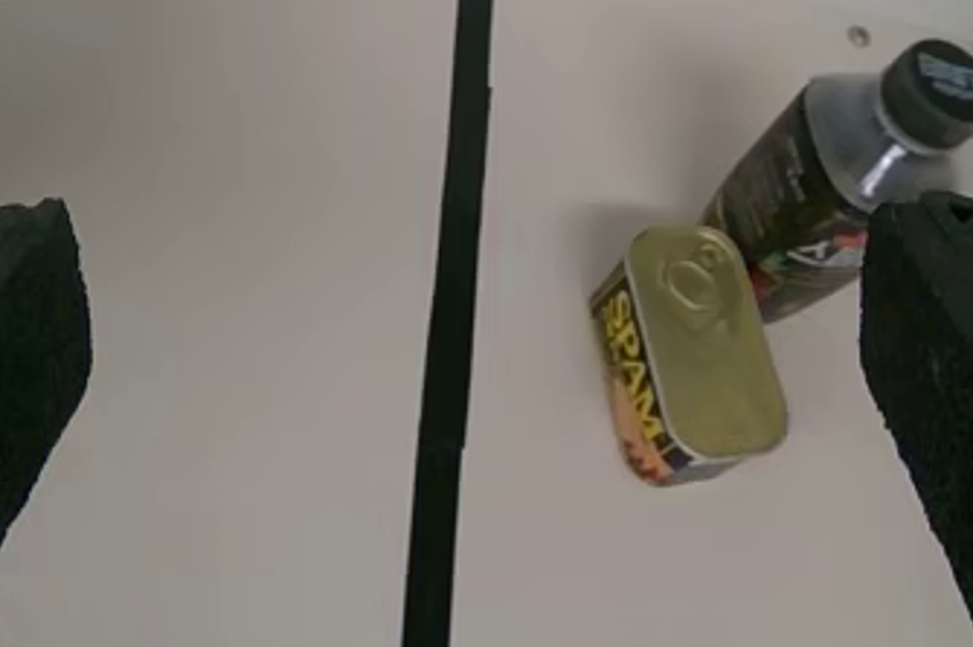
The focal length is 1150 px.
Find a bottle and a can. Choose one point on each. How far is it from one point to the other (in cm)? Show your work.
Bottle: at (861, 140), depth ≈ 43.4 cm
Can: at (692, 387), depth ≈ 45.2 cm
Difference in the image plane ≈ 11.5 cm
Depth difference = 45.2 - 43.4 = 1.8 cm
Straight-line distance = √(difference in the image plane² + depth difference²) = √(11.5² + 1.8²) = 11.6 cm
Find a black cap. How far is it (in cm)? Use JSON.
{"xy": [939, 91], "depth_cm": 41.3}
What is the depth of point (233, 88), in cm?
50.5
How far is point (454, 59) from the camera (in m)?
0.555
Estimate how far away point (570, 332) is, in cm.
50.0
